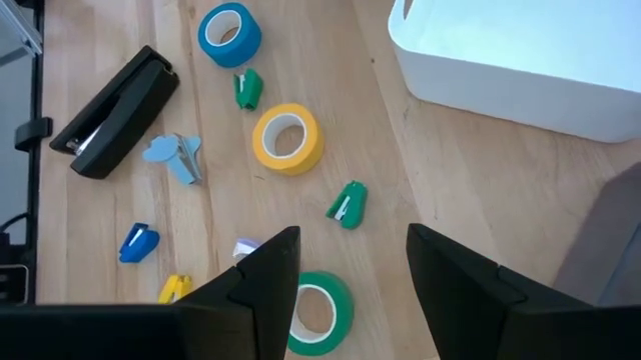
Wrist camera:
With x increasing rightward, is the step dx from the black stapler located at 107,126 to the image centre positive?
yes

If a text caption were centered exactly between the green tape located at 310,344 and the black stapler, on which side of the caption would the black stapler be: left or right?
left

